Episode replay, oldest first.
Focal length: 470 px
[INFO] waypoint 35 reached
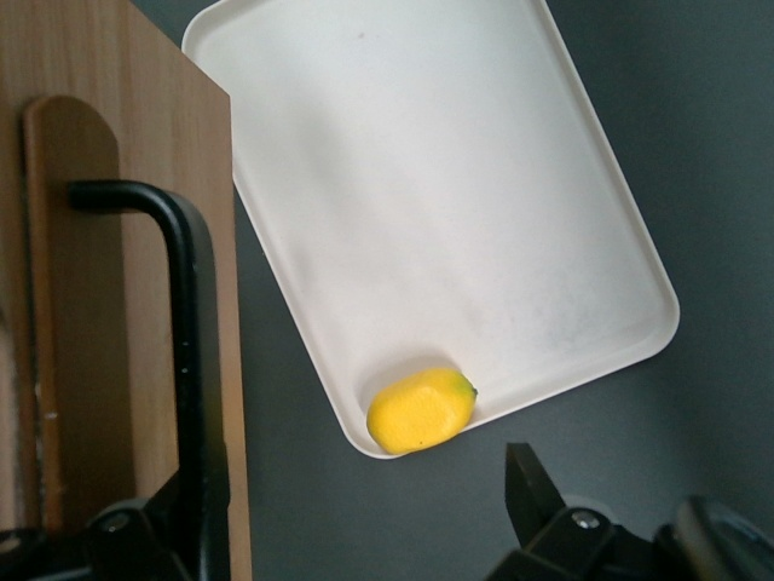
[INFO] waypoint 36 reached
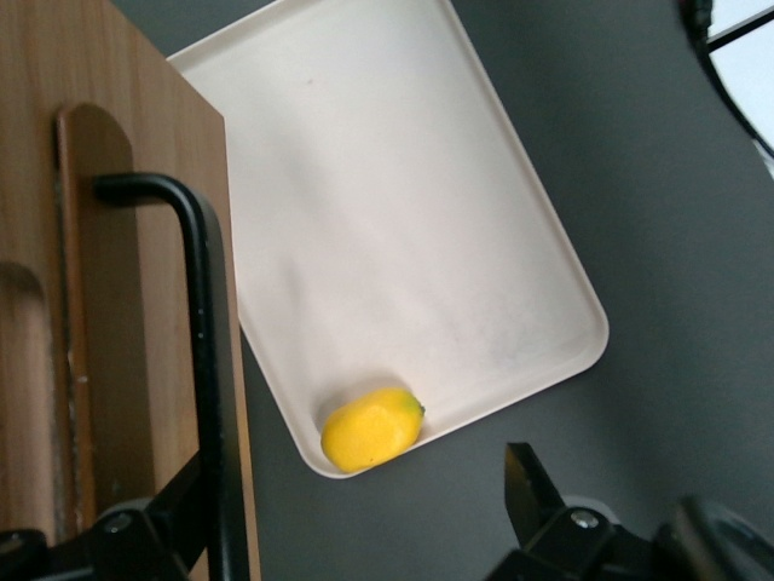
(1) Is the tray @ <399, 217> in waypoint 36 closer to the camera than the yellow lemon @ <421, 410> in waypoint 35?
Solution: No
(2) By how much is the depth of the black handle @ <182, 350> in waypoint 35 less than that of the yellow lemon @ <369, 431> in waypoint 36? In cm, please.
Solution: 23.6 cm
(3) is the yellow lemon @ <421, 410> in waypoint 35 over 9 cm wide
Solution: No
